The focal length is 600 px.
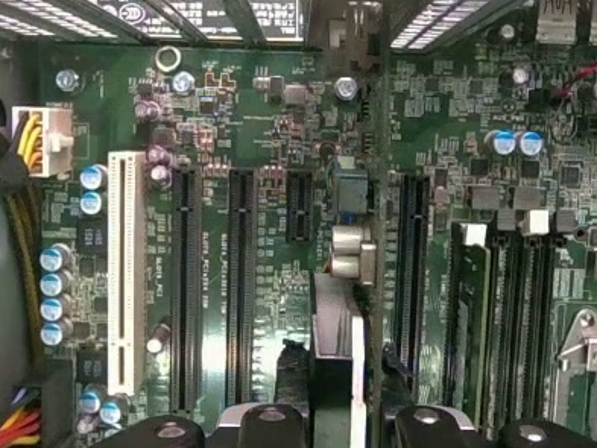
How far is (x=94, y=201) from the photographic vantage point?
21.0cm

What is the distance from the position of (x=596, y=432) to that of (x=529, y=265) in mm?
70

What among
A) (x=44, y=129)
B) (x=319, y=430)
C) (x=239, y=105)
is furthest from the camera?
(x=239, y=105)

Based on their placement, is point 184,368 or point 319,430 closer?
point 319,430

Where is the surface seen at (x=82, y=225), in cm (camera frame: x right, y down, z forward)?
(-7.7, 0.0, 21.5)

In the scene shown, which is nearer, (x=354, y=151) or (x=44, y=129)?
(x=44, y=129)

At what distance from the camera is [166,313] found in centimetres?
22.3

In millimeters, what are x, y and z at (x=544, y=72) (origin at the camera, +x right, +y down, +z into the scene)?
(88, -54, 208)

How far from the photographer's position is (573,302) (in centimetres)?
22.2

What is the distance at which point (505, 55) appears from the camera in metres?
0.208

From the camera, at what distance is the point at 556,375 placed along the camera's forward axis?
8.87 inches

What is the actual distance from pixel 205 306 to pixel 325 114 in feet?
0.271

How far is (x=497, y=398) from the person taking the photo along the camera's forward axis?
0.743 feet

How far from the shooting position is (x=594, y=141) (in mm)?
213

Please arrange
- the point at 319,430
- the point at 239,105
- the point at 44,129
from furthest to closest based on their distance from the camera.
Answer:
the point at 239,105 > the point at 44,129 > the point at 319,430

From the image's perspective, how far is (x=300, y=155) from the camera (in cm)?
21.5

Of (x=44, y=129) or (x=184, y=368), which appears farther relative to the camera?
(x=184, y=368)

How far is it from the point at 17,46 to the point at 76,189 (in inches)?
2.12

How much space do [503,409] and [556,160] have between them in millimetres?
95

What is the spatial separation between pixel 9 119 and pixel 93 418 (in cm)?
11.2

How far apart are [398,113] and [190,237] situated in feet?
0.287

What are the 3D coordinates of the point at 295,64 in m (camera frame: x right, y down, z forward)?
(-0.001, -0.057, 0.210)

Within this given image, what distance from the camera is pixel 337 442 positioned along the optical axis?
0.422ft
